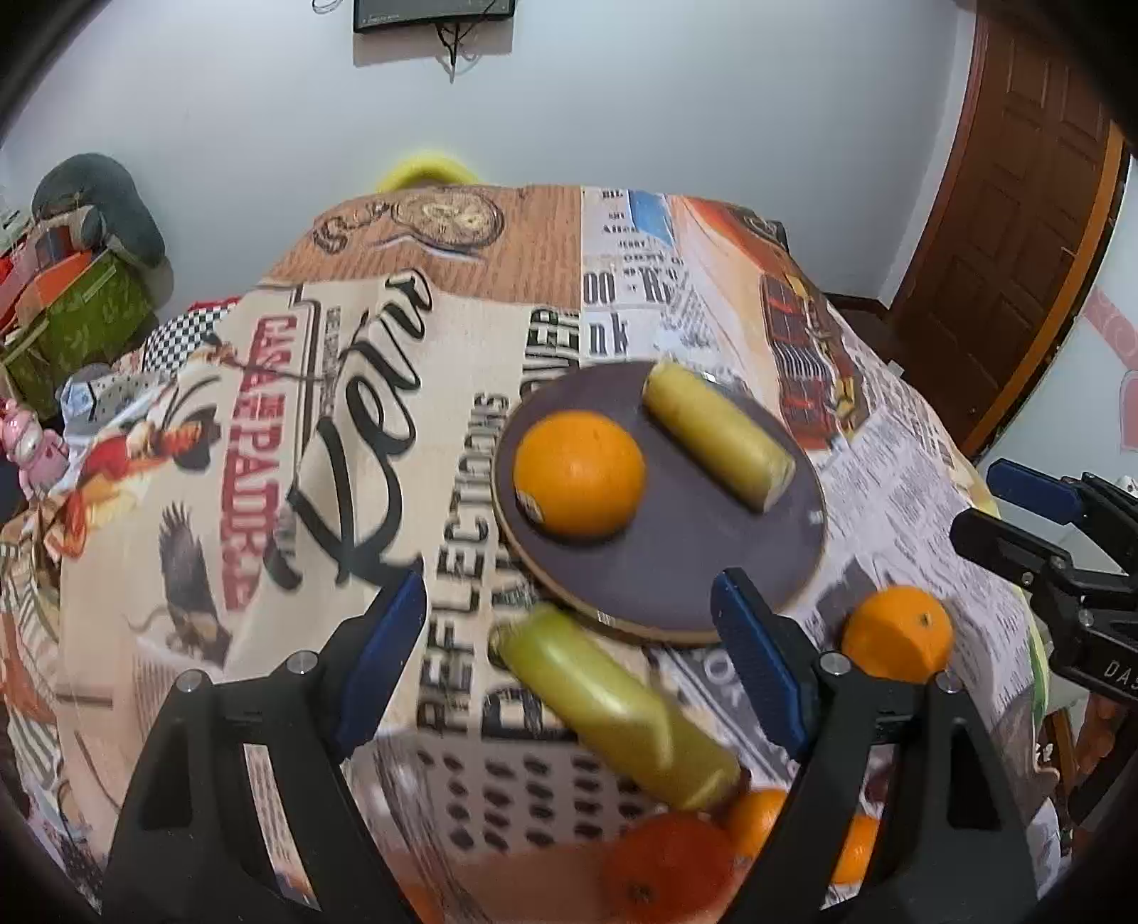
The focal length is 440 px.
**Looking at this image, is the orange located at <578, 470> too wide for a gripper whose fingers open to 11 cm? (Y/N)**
N

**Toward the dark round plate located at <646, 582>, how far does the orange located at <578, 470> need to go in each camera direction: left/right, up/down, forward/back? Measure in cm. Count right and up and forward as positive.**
(3.3, -5.5, 1.1)

